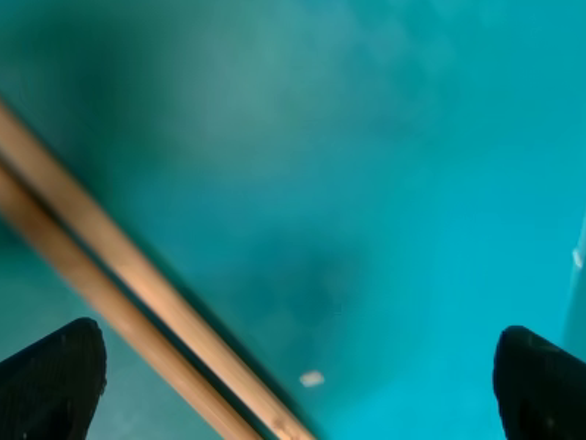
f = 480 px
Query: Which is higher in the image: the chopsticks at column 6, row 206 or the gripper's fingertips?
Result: The chopsticks at column 6, row 206.
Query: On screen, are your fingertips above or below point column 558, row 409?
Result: Above.
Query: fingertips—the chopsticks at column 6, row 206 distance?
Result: ~7.9cm.
